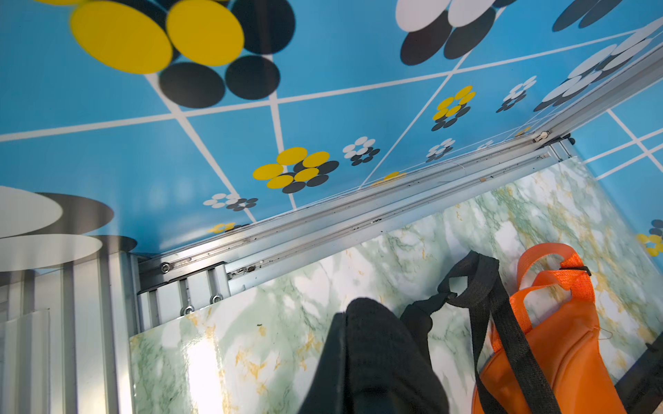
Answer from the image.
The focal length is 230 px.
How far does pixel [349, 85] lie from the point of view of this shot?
15.8 cm
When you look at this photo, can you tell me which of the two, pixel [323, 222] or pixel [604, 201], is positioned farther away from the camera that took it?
pixel [604, 201]
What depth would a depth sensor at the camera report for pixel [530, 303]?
31.8 cm
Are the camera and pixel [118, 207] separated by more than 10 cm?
yes
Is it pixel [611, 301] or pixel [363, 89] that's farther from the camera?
pixel [611, 301]
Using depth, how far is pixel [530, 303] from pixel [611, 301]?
14.2 cm
